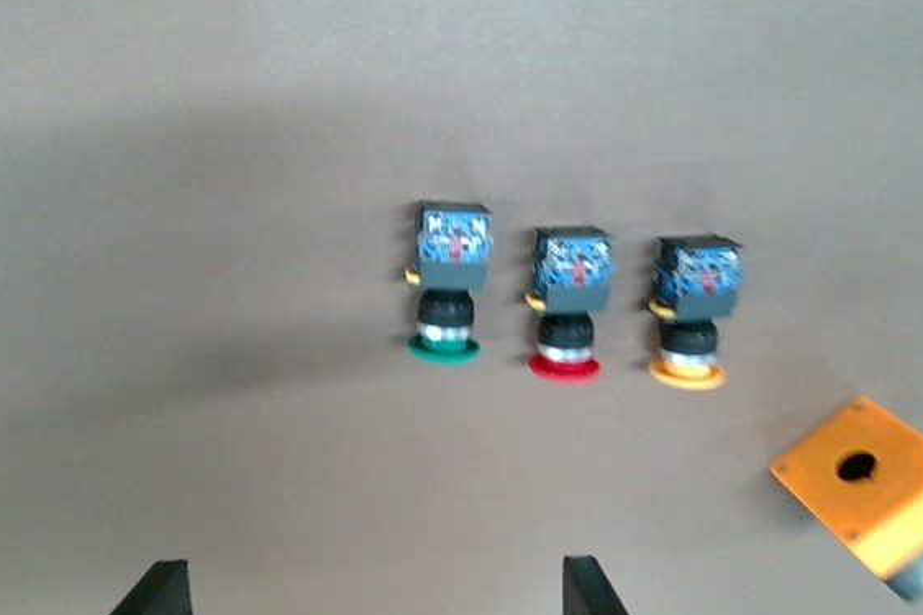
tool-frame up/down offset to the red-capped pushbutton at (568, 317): Up 5.2 cm.
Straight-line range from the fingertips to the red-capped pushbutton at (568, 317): 19.7 cm.
